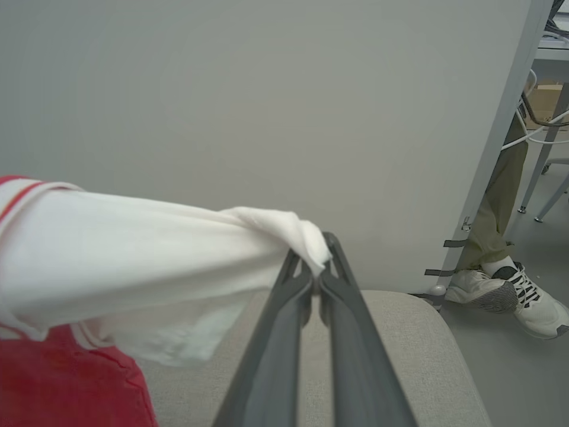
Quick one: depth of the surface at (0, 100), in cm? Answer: 60.1 centimetres
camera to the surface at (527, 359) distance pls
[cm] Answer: 79.8 centimetres
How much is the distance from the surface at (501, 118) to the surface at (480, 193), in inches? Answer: 5.8 inches
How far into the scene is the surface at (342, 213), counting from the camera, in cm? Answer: 60.9 centimetres
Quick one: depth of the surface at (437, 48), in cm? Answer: 41.2 centimetres
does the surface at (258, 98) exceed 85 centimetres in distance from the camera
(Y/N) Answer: N
